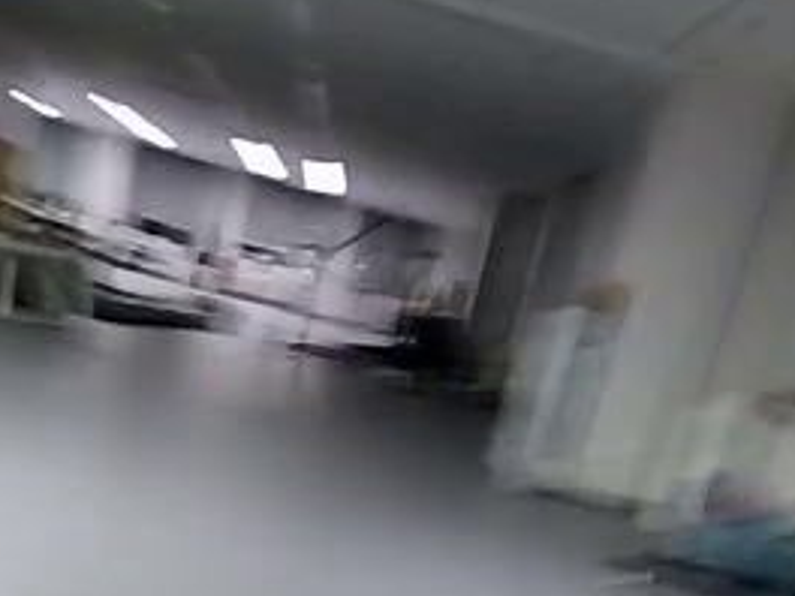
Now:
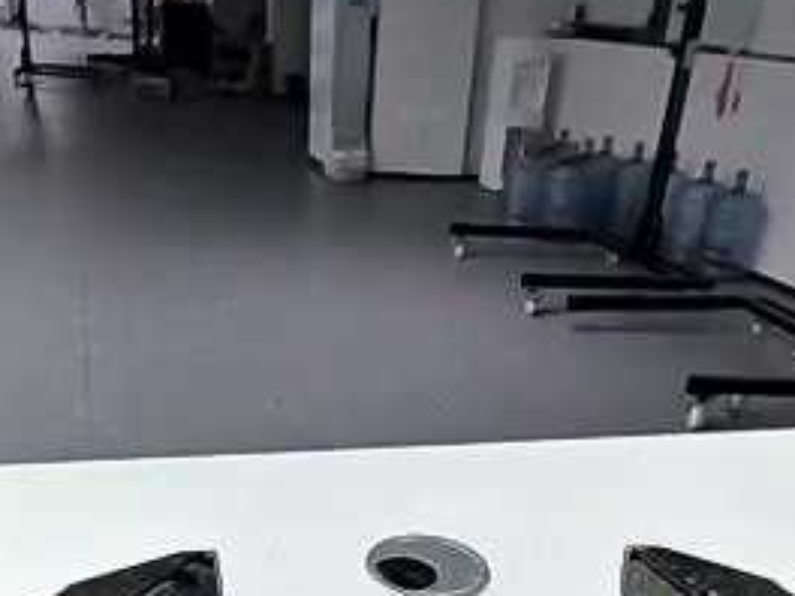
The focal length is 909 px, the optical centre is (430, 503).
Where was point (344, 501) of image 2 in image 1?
out of view
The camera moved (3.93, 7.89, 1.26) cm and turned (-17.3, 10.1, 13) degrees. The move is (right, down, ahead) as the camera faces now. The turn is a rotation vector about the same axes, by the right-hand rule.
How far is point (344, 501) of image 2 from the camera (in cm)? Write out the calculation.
Same point in image 1: out of view, so can't triangulate
Depth by eye ≈ 42.8 cm
